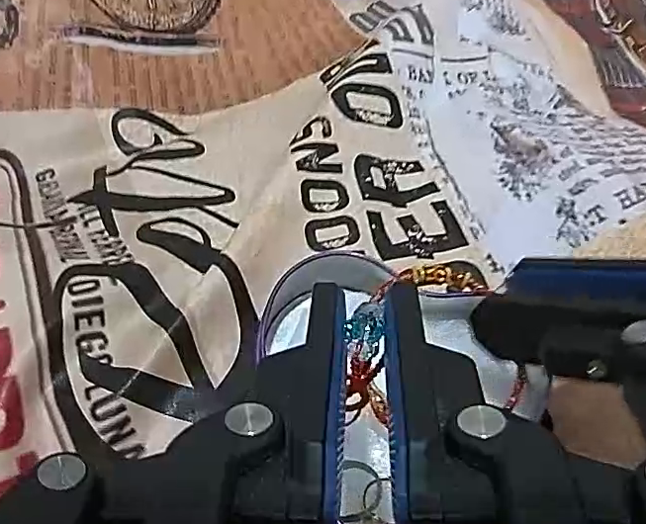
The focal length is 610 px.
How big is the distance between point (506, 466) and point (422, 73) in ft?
0.96

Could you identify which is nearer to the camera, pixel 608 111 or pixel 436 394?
pixel 436 394

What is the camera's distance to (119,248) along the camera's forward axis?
250 mm

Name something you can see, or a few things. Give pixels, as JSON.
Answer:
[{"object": "limp red-thread bracelet", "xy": [363, 364]}]

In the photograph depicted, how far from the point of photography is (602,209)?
257mm

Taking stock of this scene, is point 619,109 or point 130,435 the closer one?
point 130,435

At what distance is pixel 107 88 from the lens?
0.36 meters

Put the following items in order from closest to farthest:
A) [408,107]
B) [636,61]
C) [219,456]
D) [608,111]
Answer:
[219,456]
[408,107]
[608,111]
[636,61]

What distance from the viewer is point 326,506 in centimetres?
7.4

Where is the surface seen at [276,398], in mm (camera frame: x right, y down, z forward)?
(-7, 21, 92)

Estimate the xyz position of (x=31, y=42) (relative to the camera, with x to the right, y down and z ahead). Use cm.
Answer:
(-19.5, -13.5, 34.6)

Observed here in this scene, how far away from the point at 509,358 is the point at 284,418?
0.08m

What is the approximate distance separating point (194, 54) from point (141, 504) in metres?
0.39

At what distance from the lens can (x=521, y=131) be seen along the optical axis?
0.29 metres

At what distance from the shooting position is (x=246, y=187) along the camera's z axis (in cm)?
29.7

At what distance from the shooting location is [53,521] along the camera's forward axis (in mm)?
64

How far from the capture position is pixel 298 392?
0.09 m
